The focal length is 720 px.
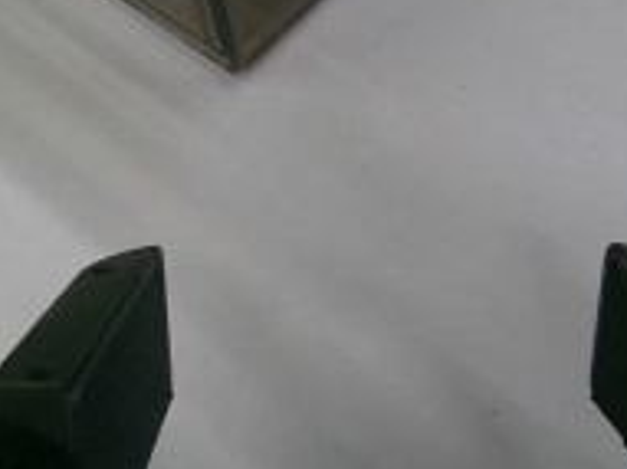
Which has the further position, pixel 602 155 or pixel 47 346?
pixel 602 155

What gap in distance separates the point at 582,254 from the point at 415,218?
1.30 inches

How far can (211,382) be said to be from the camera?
0.432ft

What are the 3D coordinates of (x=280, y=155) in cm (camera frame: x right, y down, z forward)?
(-0.7, -1.7, 15.1)

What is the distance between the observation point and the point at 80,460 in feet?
0.22

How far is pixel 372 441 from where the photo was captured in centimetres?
12.5

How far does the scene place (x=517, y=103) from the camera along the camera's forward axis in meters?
0.15

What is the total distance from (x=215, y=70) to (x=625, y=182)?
0.09 m

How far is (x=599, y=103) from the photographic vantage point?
0.15 m

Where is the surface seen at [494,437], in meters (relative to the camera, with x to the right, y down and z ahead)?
(0.032, 0.036, 0.124)

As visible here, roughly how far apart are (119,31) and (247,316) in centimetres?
7.8

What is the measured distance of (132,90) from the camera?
0.529ft

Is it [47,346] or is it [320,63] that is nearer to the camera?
[47,346]

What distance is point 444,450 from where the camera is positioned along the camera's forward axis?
12.4cm

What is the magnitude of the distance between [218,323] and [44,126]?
6.2 cm

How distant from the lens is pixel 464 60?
0.16 m

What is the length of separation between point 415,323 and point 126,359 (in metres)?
0.07

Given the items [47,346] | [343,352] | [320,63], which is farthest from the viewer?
[320,63]

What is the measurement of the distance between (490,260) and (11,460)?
3.80 inches

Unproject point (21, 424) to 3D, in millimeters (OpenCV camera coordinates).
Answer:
(-27, 17, 65)

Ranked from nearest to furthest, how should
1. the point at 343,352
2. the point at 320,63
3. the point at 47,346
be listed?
the point at 47,346
the point at 343,352
the point at 320,63

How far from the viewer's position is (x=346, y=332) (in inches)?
5.26

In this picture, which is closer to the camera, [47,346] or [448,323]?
[47,346]
